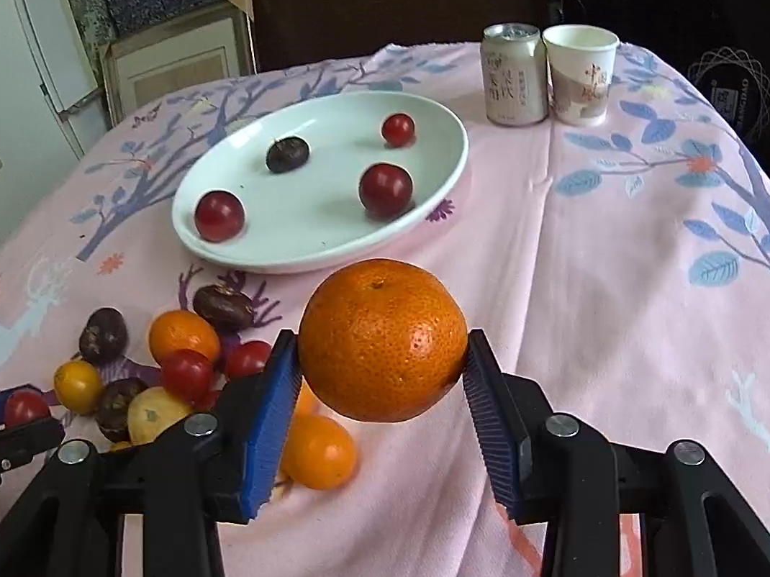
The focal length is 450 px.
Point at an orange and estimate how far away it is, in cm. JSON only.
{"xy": [382, 337], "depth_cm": 10.3}
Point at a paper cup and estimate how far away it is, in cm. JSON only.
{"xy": [582, 52], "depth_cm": 32.8}
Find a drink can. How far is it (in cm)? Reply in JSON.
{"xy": [514, 65], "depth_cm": 36.5}
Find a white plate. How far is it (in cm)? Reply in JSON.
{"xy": [306, 221], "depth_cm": 34.3}
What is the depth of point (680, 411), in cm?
16.9
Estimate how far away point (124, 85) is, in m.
1.297
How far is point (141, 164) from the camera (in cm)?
51.7
